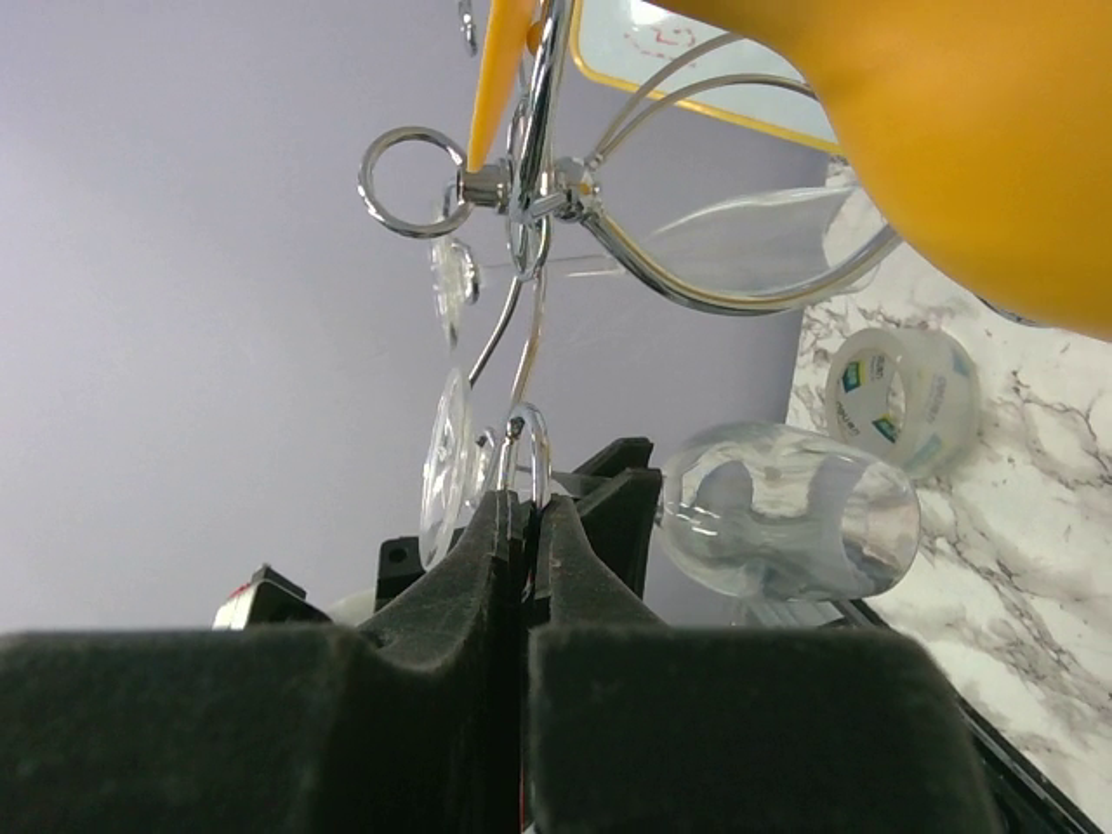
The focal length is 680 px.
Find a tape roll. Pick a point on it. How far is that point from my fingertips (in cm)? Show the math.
Where the fingertips would meet: at (534, 511), depth ≈ 14.9 cm
Tape roll: at (900, 386), depth ≈ 45.6 cm
Ahead = object depth - fingertip depth = 45.6 - 14.9 = 30.7 cm
Right of the fingertips ≈ 23.5 cm
Down from the fingertips ≈ -4.3 cm
Total distance = sqrt(ahead^2 + right^2 + down^2) = sqrt(30.7^2 + 23.5^2 + (-4.3)^2) = 38.9 cm
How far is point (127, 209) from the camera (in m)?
0.556
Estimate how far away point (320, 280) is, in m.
0.602
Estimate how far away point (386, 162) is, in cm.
58.3
